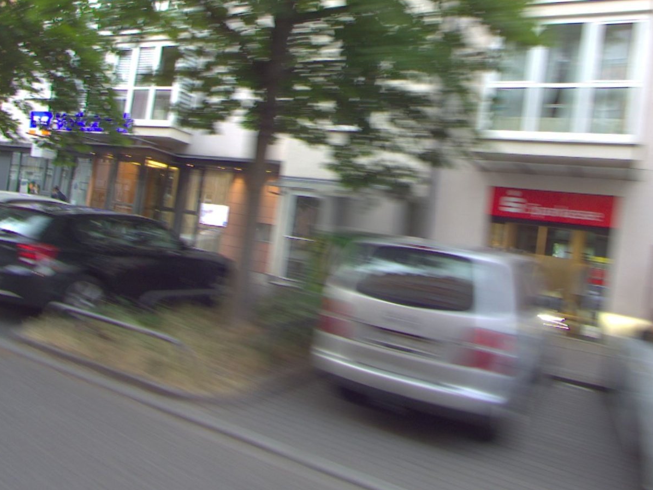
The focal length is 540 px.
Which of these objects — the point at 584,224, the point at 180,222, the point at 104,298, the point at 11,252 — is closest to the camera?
the point at 11,252

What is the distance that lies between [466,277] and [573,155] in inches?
292

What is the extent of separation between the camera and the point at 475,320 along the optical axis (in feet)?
13.9

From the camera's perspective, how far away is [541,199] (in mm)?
11501

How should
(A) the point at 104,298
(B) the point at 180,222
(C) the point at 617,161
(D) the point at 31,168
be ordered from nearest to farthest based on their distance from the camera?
(A) the point at 104,298 < (C) the point at 617,161 < (B) the point at 180,222 < (D) the point at 31,168

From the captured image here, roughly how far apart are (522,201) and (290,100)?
18.5ft

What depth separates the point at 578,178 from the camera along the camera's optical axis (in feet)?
36.6

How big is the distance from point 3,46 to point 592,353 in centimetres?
1121

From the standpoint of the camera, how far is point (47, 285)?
6477mm

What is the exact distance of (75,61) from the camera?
1038 centimetres

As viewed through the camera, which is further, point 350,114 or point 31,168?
point 31,168

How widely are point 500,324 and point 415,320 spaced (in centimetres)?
66

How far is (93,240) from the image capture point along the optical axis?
8367 millimetres

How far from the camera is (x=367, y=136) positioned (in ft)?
26.1

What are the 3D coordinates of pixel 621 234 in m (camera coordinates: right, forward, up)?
(5.97, 10.72, 0.20)

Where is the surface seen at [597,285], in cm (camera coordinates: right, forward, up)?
(570, 1112, -83)

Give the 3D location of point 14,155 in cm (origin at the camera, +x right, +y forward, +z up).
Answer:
(-1181, 2081, 326)

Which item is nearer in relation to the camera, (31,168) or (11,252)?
(11,252)

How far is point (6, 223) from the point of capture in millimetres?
6704

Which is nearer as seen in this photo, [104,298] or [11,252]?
[11,252]

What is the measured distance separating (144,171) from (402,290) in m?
12.8

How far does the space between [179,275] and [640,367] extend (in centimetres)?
615

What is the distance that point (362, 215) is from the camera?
1403 cm
